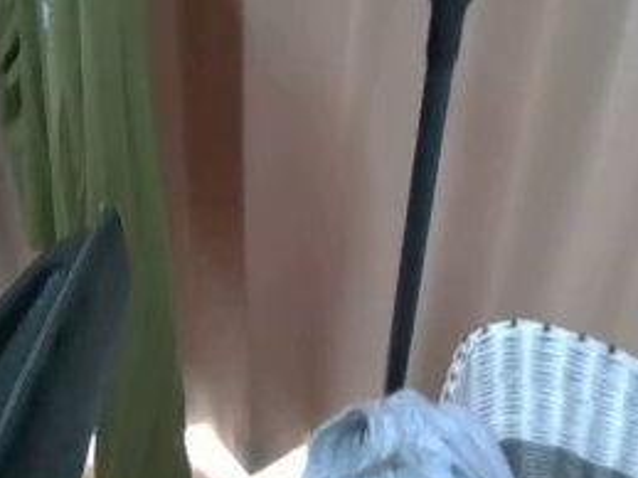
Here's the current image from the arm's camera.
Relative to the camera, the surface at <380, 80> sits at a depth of 88.6 cm.
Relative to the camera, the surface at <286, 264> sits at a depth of 102.0 cm.
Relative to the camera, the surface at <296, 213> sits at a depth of 97.9 cm.
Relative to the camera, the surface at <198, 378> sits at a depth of 113.2 cm.
